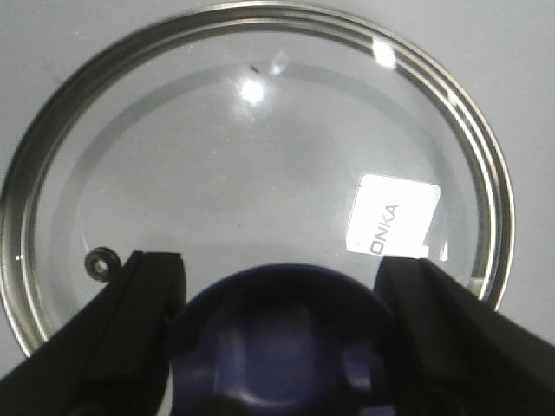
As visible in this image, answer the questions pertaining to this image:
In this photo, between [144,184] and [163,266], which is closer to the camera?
[163,266]

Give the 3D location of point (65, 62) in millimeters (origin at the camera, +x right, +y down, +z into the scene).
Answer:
(-74, -44, 149)

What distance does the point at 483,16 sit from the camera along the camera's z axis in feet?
0.51

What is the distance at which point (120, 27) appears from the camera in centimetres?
14.7

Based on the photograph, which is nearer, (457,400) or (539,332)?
(457,400)

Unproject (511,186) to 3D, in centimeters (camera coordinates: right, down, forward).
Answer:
(9.3, -0.1, 17.1)

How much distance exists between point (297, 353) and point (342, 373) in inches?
0.41

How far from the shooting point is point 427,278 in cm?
10.1

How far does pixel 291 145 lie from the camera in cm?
16.3

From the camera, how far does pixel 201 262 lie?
17.5 cm

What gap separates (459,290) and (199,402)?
0.197ft

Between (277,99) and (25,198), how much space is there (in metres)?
0.10

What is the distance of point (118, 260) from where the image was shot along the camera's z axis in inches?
6.69

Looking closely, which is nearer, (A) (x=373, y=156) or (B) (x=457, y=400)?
(B) (x=457, y=400)

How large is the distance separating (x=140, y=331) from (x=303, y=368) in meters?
0.04

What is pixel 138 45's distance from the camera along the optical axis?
146mm

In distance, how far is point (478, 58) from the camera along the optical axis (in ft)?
0.52

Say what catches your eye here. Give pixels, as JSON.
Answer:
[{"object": "glass lid", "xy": [259, 156]}]
